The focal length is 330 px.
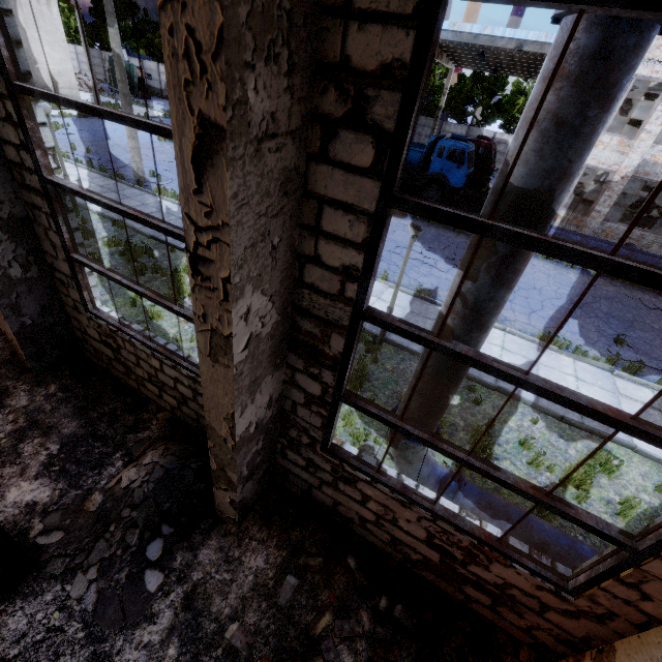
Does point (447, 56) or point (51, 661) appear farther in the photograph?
point (447, 56)

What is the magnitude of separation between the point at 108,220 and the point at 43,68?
27511 millimetres

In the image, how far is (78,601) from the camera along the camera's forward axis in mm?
3682

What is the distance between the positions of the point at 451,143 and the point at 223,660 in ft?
75.2

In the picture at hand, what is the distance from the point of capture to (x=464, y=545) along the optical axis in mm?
3623

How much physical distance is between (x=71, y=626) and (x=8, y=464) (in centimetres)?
255

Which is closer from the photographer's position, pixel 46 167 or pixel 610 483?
pixel 46 167

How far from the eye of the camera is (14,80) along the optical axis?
362cm

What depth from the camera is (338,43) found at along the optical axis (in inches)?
77.4

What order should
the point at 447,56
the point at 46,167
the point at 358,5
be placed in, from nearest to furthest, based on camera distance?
the point at 358,5 → the point at 46,167 → the point at 447,56

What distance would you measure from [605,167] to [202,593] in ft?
72.0

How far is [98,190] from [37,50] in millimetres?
24048

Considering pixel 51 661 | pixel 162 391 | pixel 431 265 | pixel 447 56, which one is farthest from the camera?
pixel 447 56

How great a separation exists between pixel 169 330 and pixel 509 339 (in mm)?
9654

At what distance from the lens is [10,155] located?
14.0 ft

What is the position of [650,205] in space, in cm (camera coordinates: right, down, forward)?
(2229, -878, 2312)

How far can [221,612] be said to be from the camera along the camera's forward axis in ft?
12.5

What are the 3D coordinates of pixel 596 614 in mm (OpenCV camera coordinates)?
(2544, 2723, 3174)

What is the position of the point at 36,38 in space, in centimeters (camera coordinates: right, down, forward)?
(-2327, -2310, 2617)

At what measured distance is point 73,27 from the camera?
162ft

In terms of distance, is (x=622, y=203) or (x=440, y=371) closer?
(x=440, y=371)

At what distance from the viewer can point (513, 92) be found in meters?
37.2

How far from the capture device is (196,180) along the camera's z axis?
6.38ft
